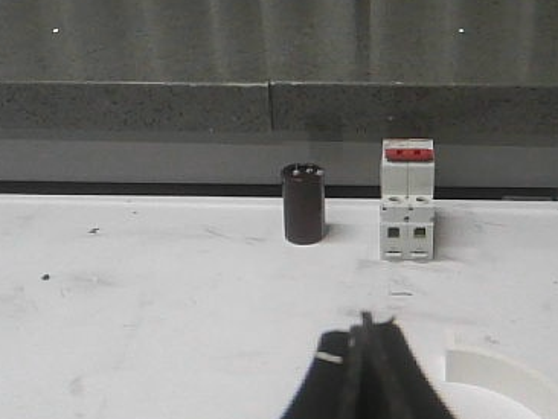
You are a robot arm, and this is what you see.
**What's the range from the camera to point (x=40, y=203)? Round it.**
61 centimeters

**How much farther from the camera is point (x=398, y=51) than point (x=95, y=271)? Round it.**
10 centimeters

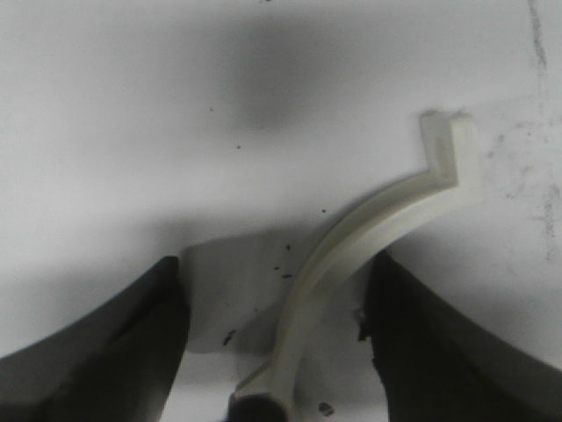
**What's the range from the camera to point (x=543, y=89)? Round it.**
12 centimeters

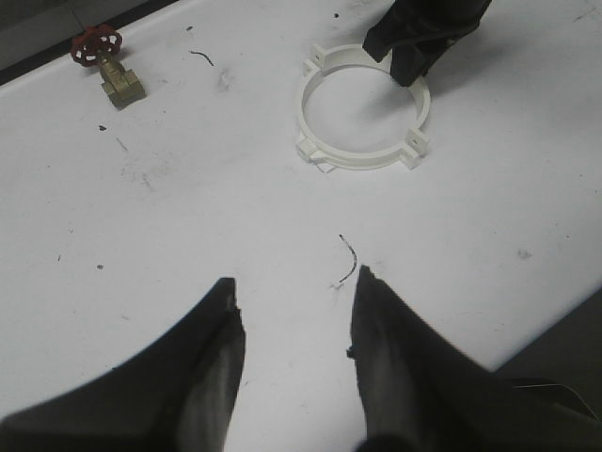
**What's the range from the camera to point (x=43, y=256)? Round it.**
40 centimeters

